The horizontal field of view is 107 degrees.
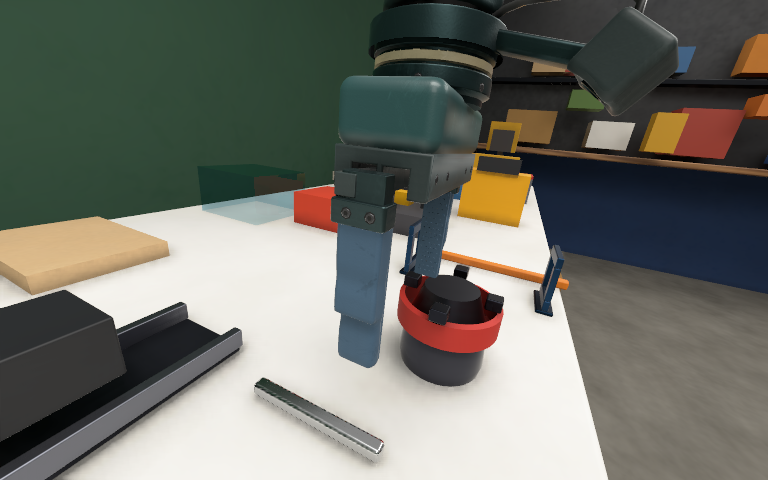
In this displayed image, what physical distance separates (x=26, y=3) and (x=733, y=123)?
12.658 feet

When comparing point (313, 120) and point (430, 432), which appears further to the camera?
point (313, 120)

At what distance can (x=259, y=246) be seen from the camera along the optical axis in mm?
645

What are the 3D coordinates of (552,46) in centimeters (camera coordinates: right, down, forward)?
(6.8, -7.8, 11.6)

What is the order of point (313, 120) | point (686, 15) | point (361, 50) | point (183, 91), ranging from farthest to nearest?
point (686, 15) → point (361, 50) → point (313, 120) → point (183, 91)

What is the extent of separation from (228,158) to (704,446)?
238.7 centimetres

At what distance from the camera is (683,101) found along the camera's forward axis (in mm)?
2470

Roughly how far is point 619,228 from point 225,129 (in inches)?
147.71

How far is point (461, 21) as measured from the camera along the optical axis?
119 millimetres

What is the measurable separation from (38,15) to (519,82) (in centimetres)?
322.5

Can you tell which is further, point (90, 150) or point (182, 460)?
point (90, 150)

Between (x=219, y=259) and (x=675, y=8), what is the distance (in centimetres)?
377.2

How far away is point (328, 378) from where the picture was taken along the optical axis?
315mm

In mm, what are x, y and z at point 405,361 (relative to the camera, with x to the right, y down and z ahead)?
(26, 145, 343)

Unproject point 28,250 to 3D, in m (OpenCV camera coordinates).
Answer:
(-0.571, 0.017, 0.462)

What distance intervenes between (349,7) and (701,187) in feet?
11.602

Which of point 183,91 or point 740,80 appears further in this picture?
point 740,80

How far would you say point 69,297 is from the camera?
24.4 centimetres

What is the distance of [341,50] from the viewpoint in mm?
1950

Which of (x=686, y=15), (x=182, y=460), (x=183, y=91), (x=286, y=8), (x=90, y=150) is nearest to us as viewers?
(x=182, y=460)

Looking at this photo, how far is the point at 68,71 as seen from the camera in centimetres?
85.3

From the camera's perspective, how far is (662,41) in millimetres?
93

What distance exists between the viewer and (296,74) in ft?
5.385
